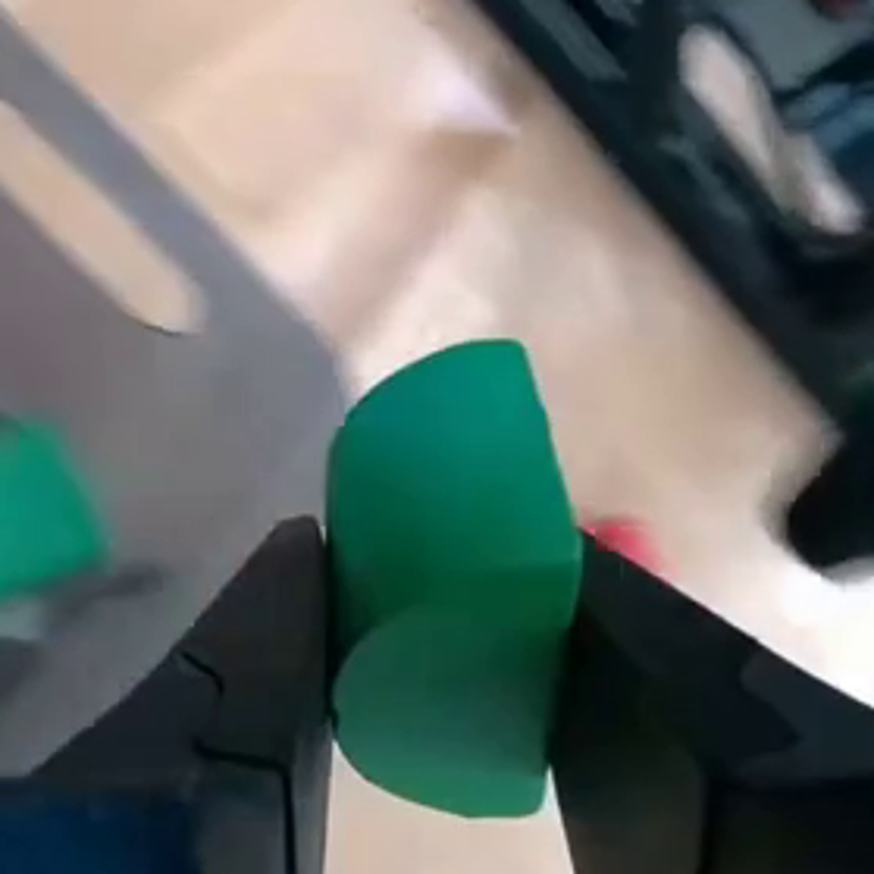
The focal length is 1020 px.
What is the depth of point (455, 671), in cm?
8.7
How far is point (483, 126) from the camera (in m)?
0.390
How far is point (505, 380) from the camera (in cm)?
9.5
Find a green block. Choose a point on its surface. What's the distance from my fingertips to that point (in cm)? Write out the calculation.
Where the fingertips would meet: at (426, 566), depth ≈ 10.9 cm
Green block: at (449, 577), depth ≈ 8.1 cm
Ahead = object depth - fingertip depth = 8.1 - 10.9 = -2.8 cm
Right of the fingertips ≈ -0.1 cm
Down from the fingertips ≈ -0.4 cm
Distance = √(ahead² + right² + down²) = √((-2.8)² + (-0.1)² + (-0.4)²) = 2.8 cm
